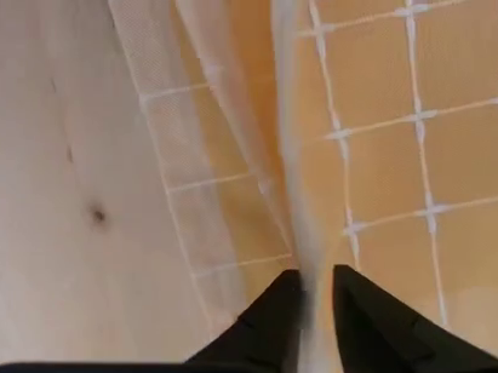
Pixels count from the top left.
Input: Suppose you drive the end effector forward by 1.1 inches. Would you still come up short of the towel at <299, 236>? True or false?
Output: true
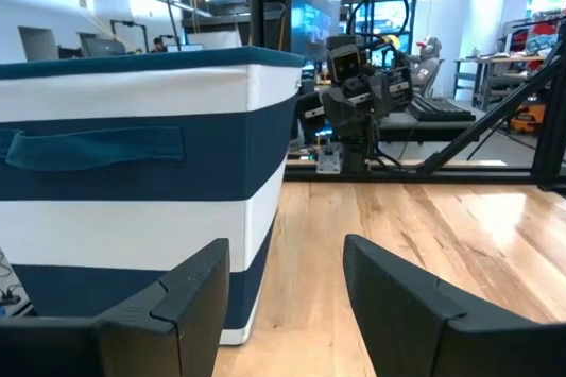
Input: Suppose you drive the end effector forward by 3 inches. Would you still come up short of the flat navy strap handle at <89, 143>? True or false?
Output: true
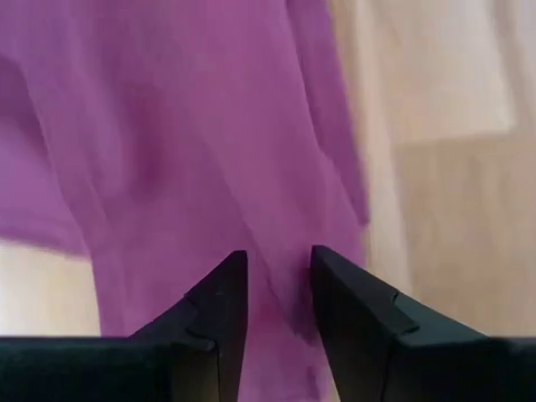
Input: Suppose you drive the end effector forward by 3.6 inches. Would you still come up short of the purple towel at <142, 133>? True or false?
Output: false
